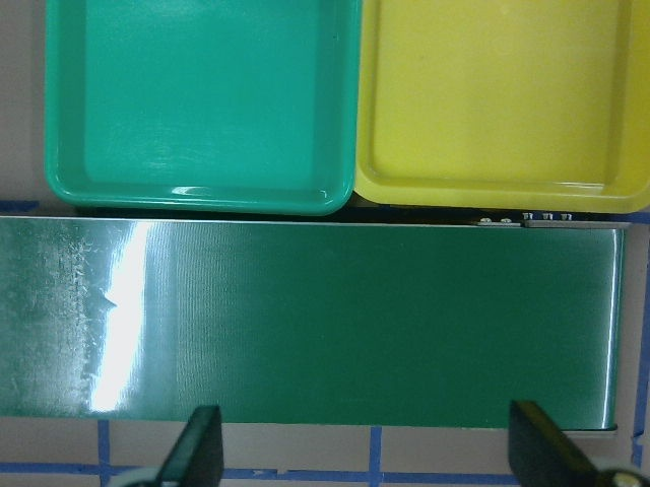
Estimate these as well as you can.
distance camera the surface at column 410, row 263
Answer: approximately 34.5 centimeters
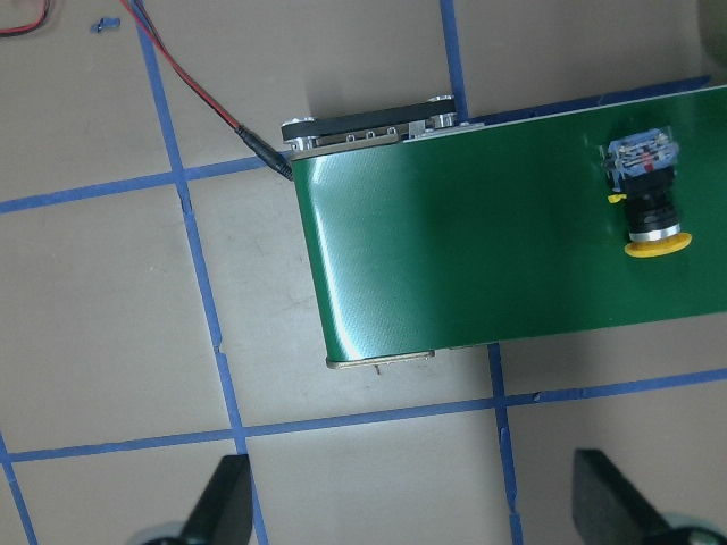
distance camera the surface at column 358, row 60
Answer: approximately 41.4 centimeters
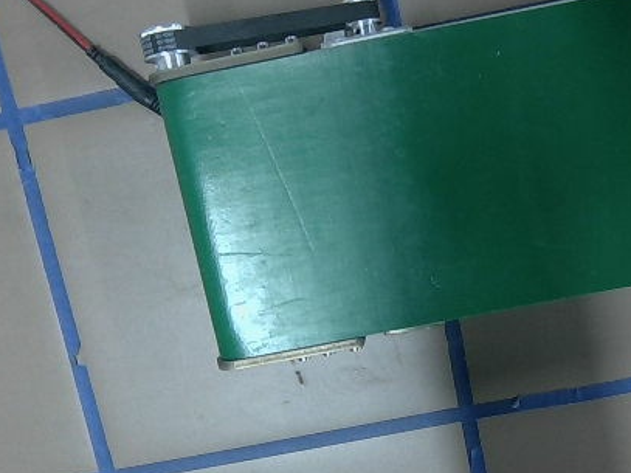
distance camera the surface at column 529, row 365
Answer: approximately 44.6 centimeters
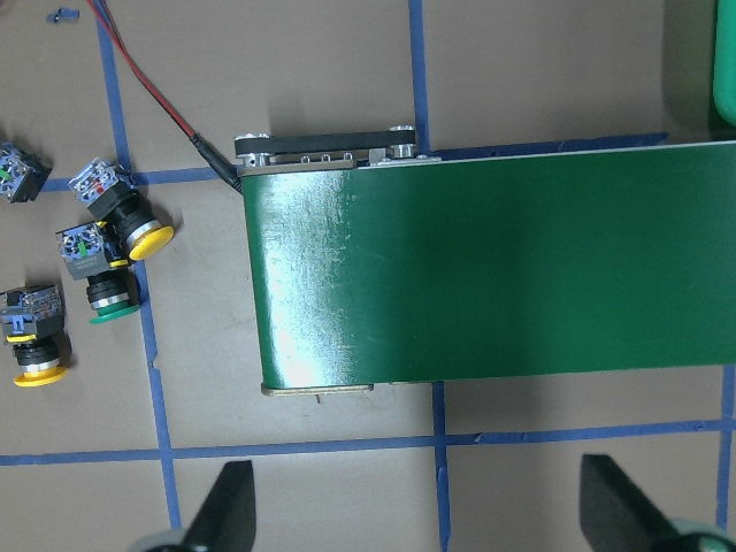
distance camera the surface at column 542, row 293
Answer: approximately 36.2 centimeters
